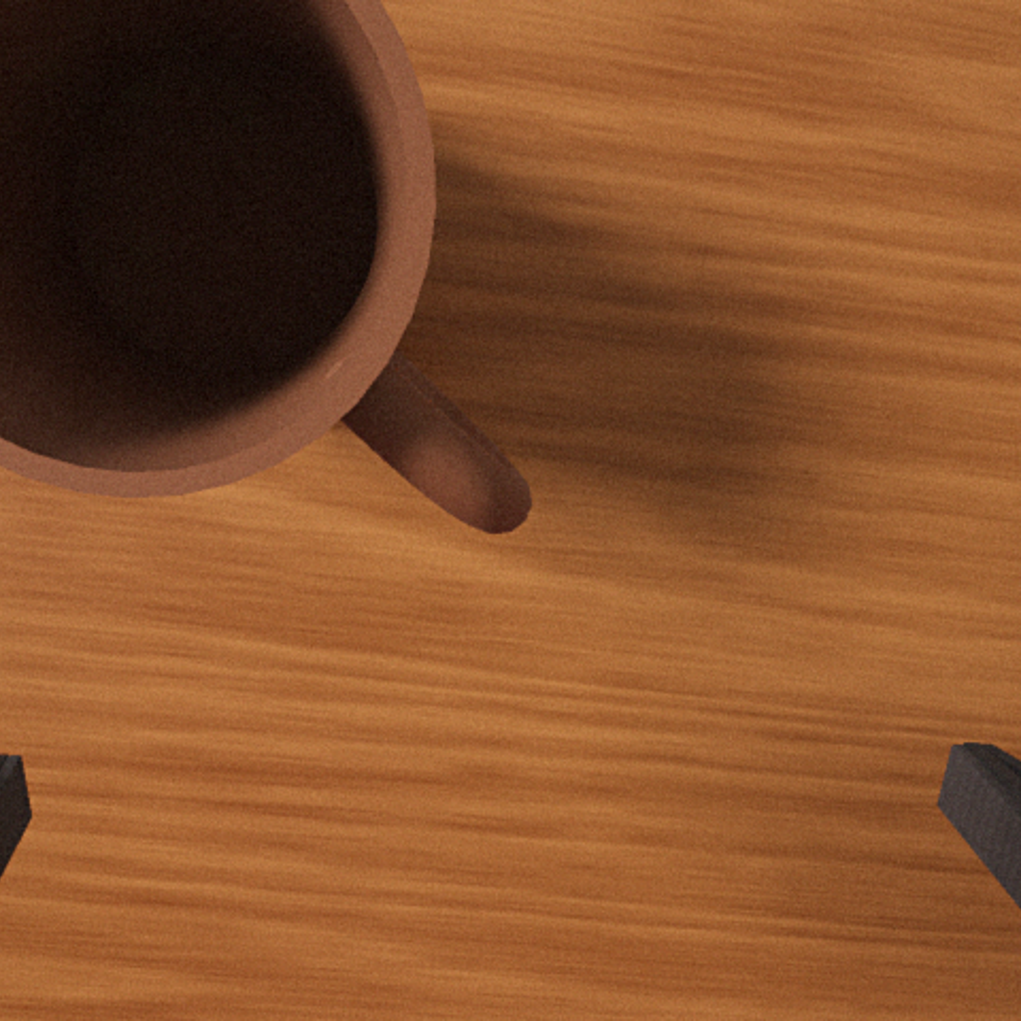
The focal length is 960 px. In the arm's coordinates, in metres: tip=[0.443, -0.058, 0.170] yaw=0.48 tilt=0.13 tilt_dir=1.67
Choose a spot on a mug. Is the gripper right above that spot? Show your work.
Mug: pixel (135, 235)
Where the gripper would land: (411, 496)
Error right in the picture ~ -0.055 m
Error up in the picture ~ 0.056 m
Picture right, in the arm's axes = (cos(yaw), sin(yaw)) = (cos(0.48), sin(0.48)) = (0.887, 0.462)
Picture up, in the arm's axes = (-sin(yaw), cos(yaw)) = (-0.462, 0.887)
Move = error right * picture right + error up * picture up = -0.055 * (0.887, 0.462) + 0.056 * (-0.462, 0.887) = (-0.075, 0.024) m
Goal = tip + move = (0.443, -0.058) + (-0.075, 0.024) = (0.368, -0.034) m
Distance to move = sqrt((-0.075)**2 + 0.024**2) = 0.079 m
Lined up (within 0.02 m)? 0.079 >= 0.02, so no
